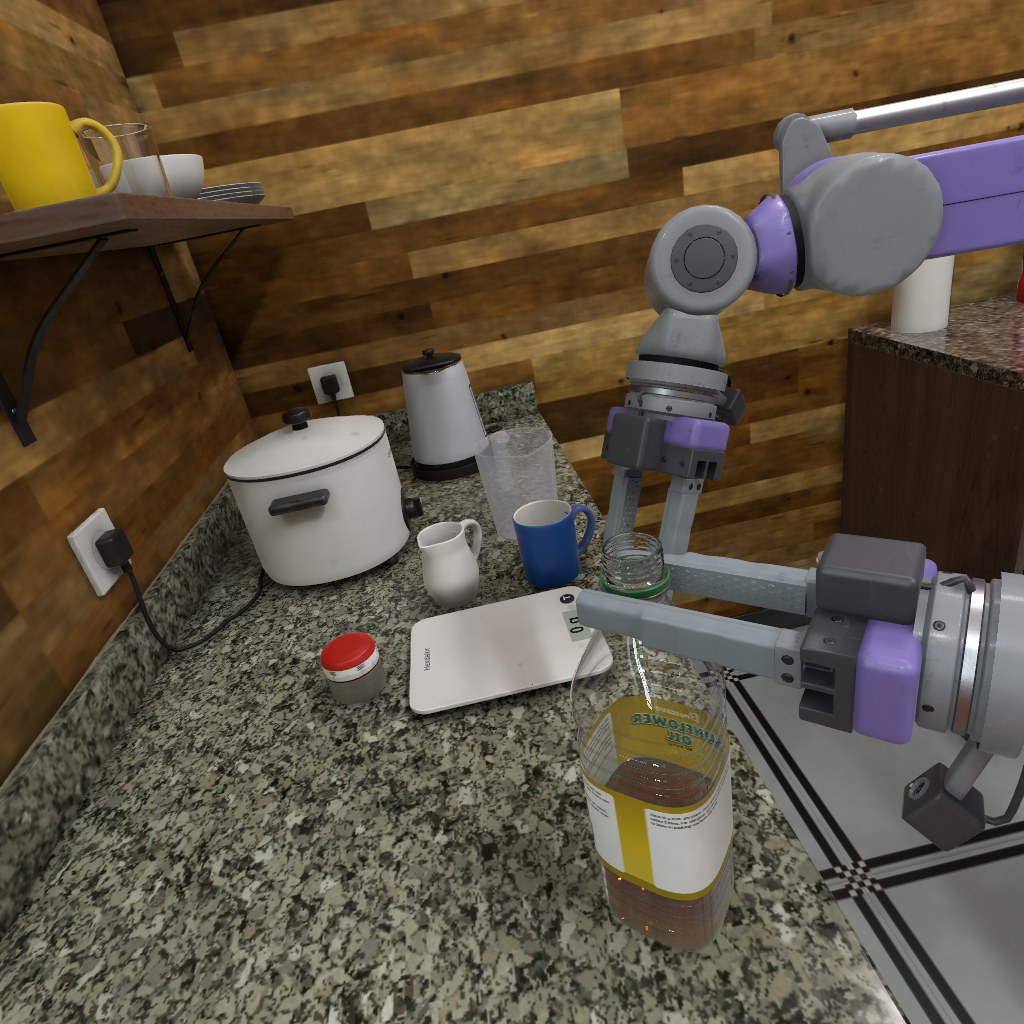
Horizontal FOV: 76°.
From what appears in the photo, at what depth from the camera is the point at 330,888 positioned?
52.2 centimetres

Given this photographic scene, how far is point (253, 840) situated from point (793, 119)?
2.363 ft

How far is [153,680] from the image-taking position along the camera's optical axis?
83.4cm

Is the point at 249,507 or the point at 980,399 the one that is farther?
the point at 980,399

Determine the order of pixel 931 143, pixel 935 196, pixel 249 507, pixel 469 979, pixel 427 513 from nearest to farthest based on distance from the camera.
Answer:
pixel 935 196 < pixel 469 979 < pixel 249 507 < pixel 427 513 < pixel 931 143

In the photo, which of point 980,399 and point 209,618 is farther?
point 980,399

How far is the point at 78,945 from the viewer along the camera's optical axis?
517 millimetres

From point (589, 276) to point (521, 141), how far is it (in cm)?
30.6

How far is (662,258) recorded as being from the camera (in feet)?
1.370

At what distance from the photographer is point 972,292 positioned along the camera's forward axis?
1.586 metres

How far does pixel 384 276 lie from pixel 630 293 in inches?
21.78

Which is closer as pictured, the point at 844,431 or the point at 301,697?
the point at 301,697

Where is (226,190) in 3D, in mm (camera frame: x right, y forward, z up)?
(-460, 1045, 518)

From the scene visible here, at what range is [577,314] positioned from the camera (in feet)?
4.883

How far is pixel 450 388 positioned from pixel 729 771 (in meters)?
0.956

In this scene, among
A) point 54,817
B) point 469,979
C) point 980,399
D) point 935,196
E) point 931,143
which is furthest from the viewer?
point 931,143

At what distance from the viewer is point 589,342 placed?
1518 millimetres

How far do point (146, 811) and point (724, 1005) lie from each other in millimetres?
540

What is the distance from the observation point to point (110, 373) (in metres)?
0.927

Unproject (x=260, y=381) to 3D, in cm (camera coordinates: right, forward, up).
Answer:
(-56.7, 146.1, 29.4)

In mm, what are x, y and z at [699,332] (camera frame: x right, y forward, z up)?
(122, 422, 117)

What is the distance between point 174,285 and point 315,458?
60.5 cm

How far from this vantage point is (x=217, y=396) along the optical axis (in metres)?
1.315
